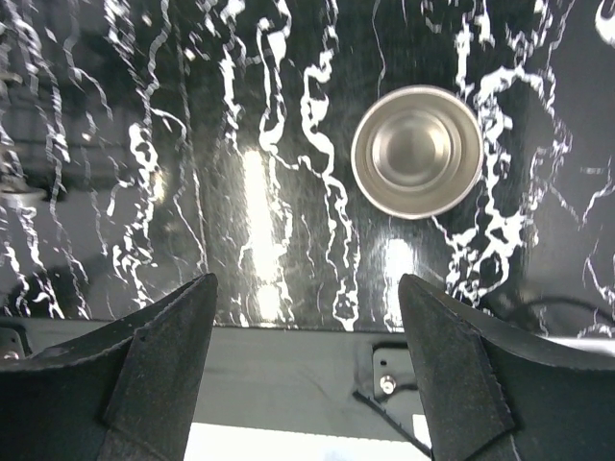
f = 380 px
<question>distance from camera to the black strip at <288, 375>?</question>
<answer>Its depth is about 14.9 inches.</answer>
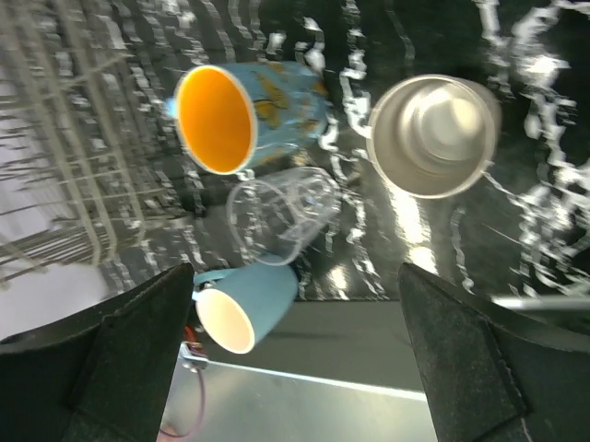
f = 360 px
<question>distance from camera to the teal mug at <240, 115>?</question>
<answer>Its depth is about 13.0 inches.</answer>
